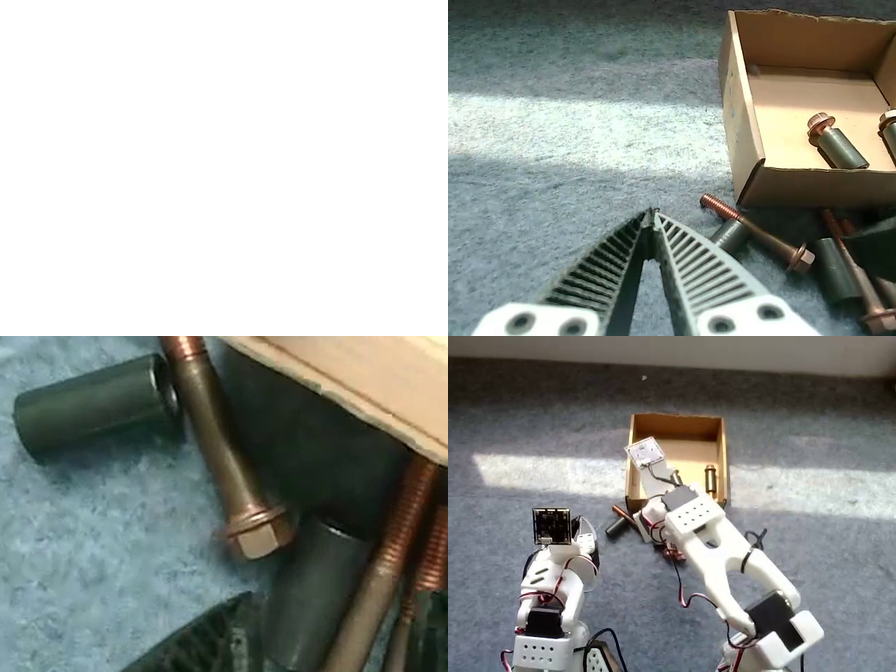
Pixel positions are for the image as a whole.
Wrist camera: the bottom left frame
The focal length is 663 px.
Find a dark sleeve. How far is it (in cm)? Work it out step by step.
Location: (97, 405)
Opposite edges: (19, 436), (175, 391)
Size in the image = √((175 − 19)² + (436 − 391)²) = 162 px
Real size ≈ 3.6 cm
Depth = focal length × real size / size in the image = 663 × 3.6 / 162 = 14.7 cm
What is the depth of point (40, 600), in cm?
17.0
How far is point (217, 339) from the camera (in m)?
0.161
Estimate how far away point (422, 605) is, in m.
0.133
